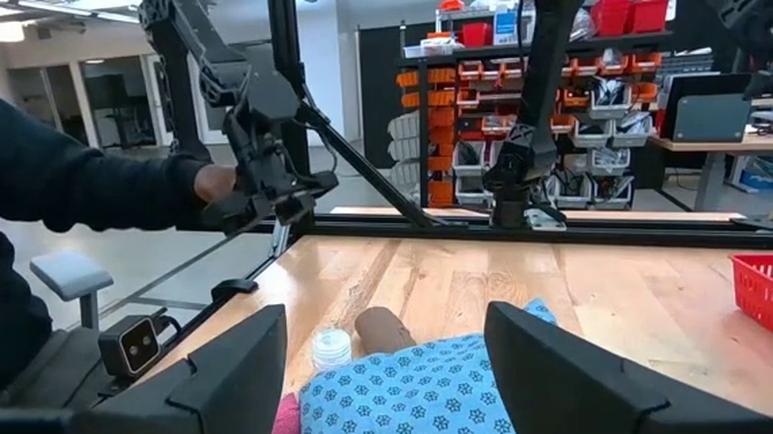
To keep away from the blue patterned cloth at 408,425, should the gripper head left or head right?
left
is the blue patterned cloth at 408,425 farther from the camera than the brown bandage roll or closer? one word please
closer
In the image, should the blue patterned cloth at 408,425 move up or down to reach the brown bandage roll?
up
